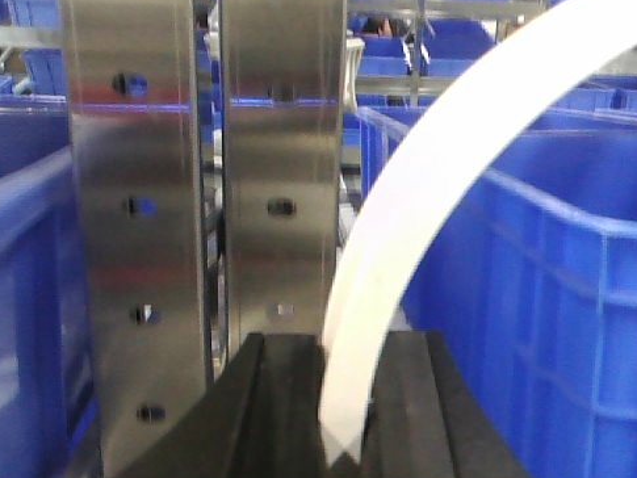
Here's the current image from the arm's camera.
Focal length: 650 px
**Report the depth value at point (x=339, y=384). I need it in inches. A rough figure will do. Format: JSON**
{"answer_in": 4}

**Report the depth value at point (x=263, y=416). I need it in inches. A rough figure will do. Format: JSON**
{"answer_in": 4}

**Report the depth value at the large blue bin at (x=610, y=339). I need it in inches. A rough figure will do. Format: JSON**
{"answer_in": 10}

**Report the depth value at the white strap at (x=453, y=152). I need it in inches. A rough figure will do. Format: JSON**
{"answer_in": 3}

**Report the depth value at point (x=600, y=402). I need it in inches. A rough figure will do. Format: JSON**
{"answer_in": 11}

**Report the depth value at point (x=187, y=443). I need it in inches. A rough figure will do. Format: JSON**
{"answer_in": 3}

